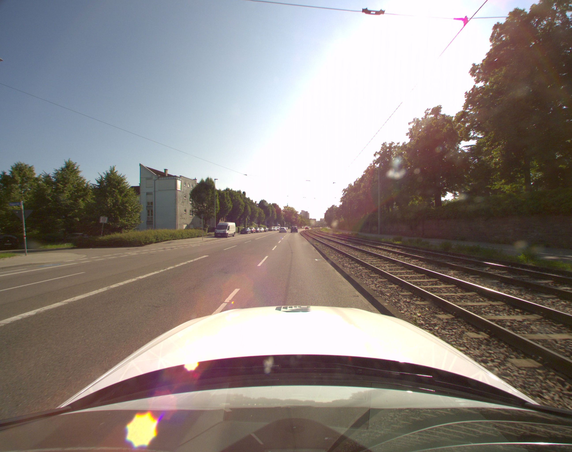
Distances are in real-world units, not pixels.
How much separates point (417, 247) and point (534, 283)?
9.16m

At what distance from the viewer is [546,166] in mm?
14959

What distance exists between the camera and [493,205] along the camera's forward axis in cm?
1425

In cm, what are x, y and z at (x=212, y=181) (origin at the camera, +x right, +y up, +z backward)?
(-1427, 796, -3947)

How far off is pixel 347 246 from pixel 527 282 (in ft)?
38.3

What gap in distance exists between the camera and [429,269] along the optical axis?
7.96 metres

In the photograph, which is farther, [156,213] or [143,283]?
[156,213]

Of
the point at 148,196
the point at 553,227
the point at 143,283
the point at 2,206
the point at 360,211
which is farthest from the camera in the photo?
the point at 360,211

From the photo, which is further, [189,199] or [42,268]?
[189,199]

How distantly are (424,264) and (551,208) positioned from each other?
27.9ft

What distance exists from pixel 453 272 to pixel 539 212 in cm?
970

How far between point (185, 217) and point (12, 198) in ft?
69.3

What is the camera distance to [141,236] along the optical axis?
21.7m

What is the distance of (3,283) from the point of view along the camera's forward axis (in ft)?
22.4

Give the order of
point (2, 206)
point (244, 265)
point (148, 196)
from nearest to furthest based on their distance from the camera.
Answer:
point (244, 265) < point (2, 206) < point (148, 196)

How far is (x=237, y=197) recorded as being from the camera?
5390 cm

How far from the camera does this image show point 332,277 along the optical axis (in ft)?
21.3

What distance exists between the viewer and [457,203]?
17.7 metres

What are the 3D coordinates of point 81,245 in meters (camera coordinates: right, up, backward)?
(-21.33, -2.08, -21.90)

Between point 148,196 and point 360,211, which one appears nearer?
point 148,196

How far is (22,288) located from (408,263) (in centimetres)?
1283

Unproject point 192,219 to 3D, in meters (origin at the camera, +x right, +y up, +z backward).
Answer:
(-20.03, 1.14, -44.04)

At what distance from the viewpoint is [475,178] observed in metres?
20.9
